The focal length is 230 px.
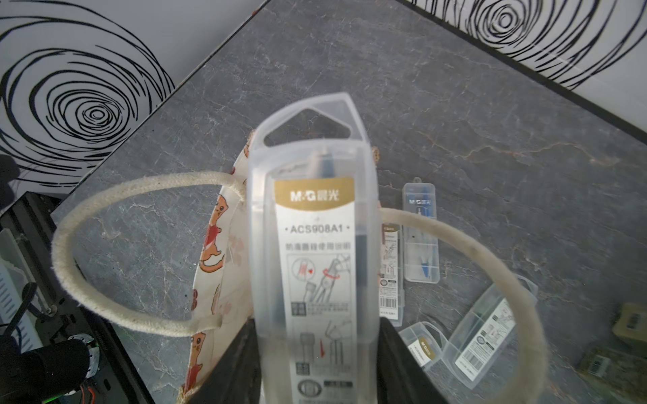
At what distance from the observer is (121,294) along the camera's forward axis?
13.88 inches

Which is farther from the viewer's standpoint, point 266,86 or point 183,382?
point 266,86

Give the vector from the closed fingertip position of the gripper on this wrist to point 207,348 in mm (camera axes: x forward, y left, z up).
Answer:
(99, 95, -67)

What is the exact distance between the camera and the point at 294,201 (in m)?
0.07

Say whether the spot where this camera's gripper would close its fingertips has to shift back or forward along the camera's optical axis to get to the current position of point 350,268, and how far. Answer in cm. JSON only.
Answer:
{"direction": "back", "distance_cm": 2.2}

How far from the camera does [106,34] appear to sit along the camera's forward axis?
1.217 ft

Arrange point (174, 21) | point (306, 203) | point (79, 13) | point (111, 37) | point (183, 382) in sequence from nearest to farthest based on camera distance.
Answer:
1. point (306, 203)
2. point (183, 382)
3. point (79, 13)
4. point (111, 37)
5. point (174, 21)

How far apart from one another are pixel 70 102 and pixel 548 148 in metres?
0.76

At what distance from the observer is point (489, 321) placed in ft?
0.88

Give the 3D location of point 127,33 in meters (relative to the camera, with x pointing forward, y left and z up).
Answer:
(0.389, 0.327, 0.269)

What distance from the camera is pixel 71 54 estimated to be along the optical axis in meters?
0.35

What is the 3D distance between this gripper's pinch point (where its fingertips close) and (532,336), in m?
0.10

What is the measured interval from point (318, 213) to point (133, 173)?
18.48 inches

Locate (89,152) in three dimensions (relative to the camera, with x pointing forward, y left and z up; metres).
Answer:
(0.450, 0.455, 0.090)

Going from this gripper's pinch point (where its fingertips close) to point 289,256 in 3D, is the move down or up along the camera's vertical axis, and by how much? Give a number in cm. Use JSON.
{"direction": "up", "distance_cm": 3.4}

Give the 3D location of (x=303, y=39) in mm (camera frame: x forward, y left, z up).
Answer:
(423, 26, 283)

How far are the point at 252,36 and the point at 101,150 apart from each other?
14.87 inches

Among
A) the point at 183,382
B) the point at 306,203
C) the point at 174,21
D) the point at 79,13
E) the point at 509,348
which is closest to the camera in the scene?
the point at 306,203

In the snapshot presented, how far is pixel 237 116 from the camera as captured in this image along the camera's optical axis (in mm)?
402

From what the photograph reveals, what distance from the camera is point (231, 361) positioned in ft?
0.23

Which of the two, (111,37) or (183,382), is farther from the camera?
(111,37)

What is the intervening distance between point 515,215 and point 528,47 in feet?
0.86

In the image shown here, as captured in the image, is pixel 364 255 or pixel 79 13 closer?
pixel 364 255

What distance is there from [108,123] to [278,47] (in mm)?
363

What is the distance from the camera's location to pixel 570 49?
0.33 m

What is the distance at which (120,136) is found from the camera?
475mm

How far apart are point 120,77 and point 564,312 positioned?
759 mm
